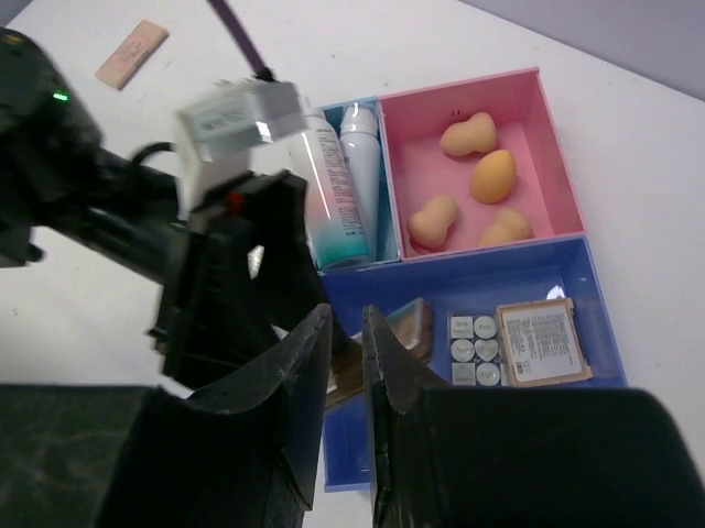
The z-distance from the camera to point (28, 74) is 17.4 centimeters.
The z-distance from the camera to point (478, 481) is 3.6 centimeters.
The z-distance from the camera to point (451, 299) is 40.8 centimeters.
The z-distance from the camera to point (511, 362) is 35.8 centimeters.
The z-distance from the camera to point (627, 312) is 38.4 centimeters.
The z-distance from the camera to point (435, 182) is 44.8 centimeters.
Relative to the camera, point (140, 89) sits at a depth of 56.5 centimeters.
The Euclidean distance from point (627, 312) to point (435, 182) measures 21.6 centimeters.
